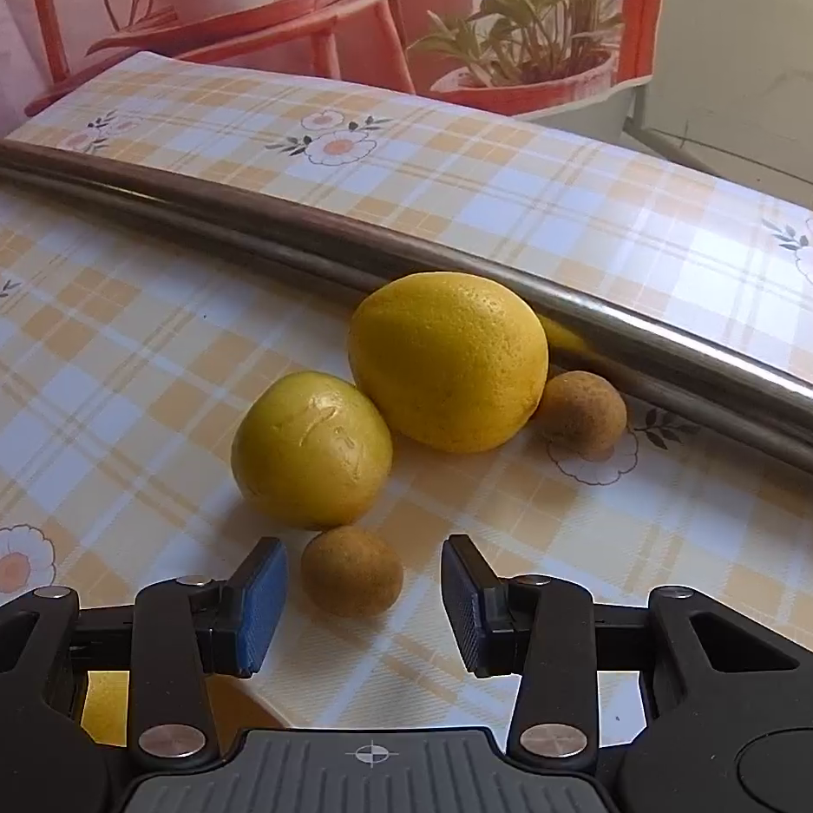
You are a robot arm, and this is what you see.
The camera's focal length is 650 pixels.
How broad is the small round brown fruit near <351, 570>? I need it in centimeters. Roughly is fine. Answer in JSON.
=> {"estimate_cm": 3}
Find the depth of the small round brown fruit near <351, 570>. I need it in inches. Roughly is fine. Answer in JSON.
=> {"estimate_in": 7}
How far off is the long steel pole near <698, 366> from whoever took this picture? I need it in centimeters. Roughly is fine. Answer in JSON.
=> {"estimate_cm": 19}
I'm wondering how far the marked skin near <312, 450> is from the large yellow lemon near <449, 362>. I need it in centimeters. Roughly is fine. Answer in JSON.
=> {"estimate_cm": 4}
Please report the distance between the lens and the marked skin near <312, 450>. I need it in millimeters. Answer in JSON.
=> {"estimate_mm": 174}
